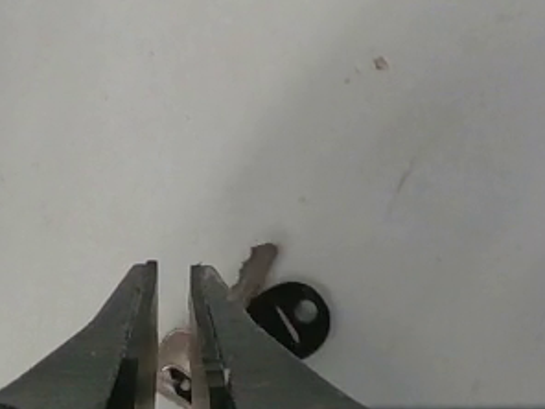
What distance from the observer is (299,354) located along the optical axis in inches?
8.04

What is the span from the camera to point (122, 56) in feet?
0.80

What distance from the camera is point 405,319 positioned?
0.20 meters

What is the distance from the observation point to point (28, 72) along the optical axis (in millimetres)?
251

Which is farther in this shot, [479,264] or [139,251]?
[139,251]

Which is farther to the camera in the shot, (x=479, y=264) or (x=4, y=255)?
(x=4, y=255)

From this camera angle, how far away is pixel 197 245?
0.726ft

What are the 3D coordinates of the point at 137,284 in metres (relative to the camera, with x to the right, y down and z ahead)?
(-0.025, 0.015, 0.131)

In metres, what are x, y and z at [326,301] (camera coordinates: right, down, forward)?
(0.015, 0.027, 0.209)

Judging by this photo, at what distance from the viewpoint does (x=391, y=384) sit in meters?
0.20

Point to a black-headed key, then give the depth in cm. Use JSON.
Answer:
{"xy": [289, 315], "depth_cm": 20.8}

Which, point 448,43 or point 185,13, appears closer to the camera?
point 448,43

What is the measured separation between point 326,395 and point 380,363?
0.390ft

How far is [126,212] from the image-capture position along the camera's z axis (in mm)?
229

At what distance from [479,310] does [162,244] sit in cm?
9.3

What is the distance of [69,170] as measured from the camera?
0.24 m

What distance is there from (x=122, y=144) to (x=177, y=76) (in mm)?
29

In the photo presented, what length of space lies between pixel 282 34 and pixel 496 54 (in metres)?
0.06
